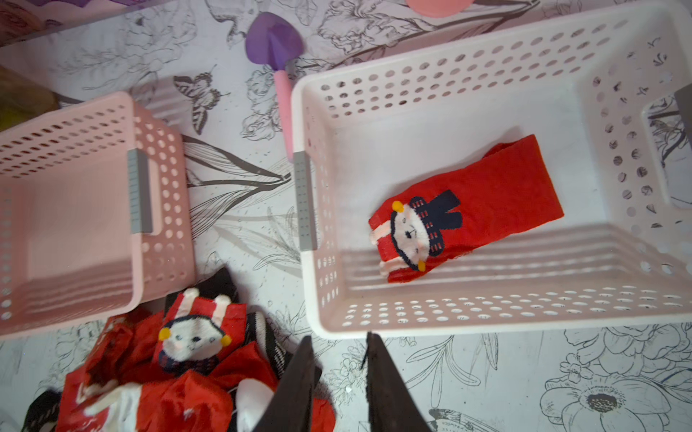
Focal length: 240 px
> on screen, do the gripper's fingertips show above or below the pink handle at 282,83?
Below.
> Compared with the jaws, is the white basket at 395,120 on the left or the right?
Right.
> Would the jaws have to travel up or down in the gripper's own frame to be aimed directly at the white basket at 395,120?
Up.
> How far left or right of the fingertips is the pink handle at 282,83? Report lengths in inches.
2.7 in to the left.
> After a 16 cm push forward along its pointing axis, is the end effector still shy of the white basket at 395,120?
Yep.
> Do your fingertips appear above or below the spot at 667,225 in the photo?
Below.
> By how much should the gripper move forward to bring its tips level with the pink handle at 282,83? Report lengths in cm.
25.5 cm.
